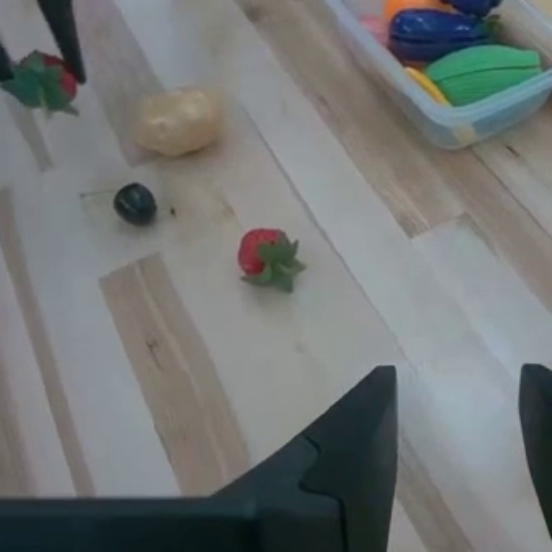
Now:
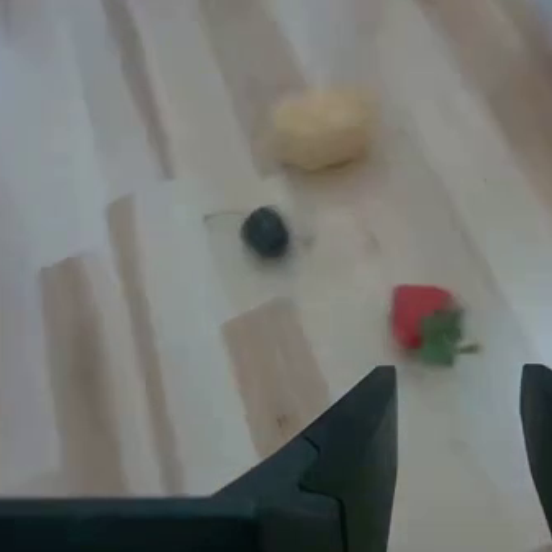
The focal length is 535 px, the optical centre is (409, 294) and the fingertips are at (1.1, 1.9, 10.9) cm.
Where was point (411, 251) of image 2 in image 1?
[258, 211]
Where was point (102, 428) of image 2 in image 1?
out of view
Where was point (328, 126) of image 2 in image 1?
[186, 120]
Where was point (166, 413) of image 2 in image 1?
[50, 353]
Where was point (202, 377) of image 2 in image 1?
[82, 322]
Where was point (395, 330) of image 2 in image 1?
[242, 265]
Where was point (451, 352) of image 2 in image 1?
[290, 281]
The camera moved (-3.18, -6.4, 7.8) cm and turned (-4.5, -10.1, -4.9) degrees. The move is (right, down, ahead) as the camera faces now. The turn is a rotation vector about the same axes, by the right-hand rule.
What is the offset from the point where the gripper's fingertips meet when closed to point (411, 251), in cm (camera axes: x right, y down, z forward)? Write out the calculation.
Match in image 1: (258, 211)
Lens distortion: small
Corrected for the turn = (258, 211) rotated by (4.5, 10.1, 4.9) degrees = (364, 162)
Shift in y = 162 - 251 = -89 px
Pixels from centre = 162 - 294 = -132 px
Depth = (focal length · move down - pixels from centre · move ahead) / shift = (535 · (-6.4) - (-132) · 7.8) / (-89) = (-3424 - (-1029.6)) / (-89) = -2394.4 / (-89) = 26.9 cm
Right of the camera = (x - centre x) · depth / focal length = (411 - 409) · 26.9 / 535 = 0.1 cm
Down from the camera = (y - centre y) · depth / focal length = (251 - 294) · 26.9 / 535 = -2.2 cm
From the fingertips = (right, down, depth) - fingertips = (0.1, -2.2, 26.9) - (1.1, 1.9, 10.9) = (-1.0, -4.1, 16.0) cm
Is that point where the fingertips would close? no
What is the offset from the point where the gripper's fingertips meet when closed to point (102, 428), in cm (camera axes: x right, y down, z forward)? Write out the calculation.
Match in image 1: out of view, so can't triangulate
Estimated depth ≈ 25.1 cm
Right of the camera ≈ -14.6 cm
Down from the camera ≈ 6.4 cm
From the fingertips = (right, down, depth) - fingertips = (-14.6, 6.4, 25.1) - (1.1, 1.9, 10.9) = (-15.7, 4.5, 14.2) cm
Is that point where the fingertips would close? no
